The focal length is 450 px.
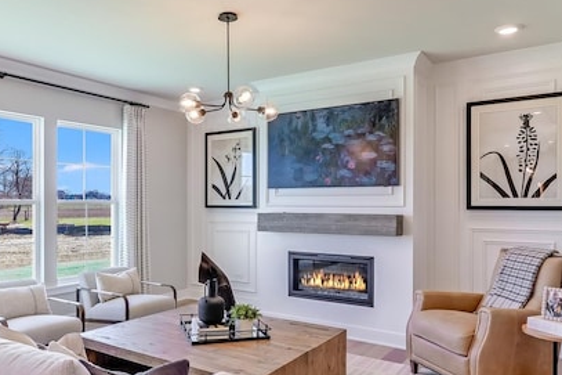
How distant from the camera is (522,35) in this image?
384cm

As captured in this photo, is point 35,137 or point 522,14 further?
point 35,137

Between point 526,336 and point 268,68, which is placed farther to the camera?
point 268,68

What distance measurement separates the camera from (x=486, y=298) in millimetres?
3604

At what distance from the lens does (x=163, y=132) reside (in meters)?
5.77

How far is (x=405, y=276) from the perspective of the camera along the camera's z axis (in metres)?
4.27

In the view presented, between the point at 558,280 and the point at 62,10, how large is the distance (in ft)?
12.9

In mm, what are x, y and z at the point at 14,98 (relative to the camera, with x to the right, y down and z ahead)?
(-2569, -848, 4252)

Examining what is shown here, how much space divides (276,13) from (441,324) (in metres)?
2.48

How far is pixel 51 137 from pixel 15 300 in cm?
178

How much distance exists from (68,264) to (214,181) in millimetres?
2022

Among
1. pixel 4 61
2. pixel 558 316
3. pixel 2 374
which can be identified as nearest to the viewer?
pixel 2 374

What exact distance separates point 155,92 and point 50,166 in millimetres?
1569

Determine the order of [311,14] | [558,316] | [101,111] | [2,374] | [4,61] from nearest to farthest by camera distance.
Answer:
[2,374], [558,316], [311,14], [4,61], [101,111]

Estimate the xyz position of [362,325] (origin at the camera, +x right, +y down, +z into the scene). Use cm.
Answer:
(79, 137, 449)

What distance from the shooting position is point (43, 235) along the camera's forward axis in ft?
14.6

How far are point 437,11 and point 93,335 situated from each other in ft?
10.8

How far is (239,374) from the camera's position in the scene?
7.91ft

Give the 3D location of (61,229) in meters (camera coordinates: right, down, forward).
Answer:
(-2.35, 0.44, 4.69)

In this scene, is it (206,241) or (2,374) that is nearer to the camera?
(2,374)

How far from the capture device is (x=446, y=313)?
3.42 metres

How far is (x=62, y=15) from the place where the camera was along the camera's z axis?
321 cm

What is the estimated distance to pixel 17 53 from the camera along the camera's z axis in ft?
13.1
